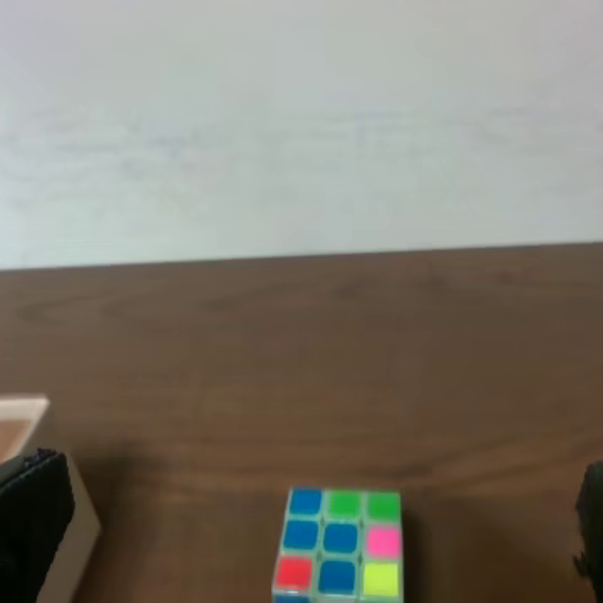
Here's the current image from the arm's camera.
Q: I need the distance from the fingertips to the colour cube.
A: 17.3 centimeters
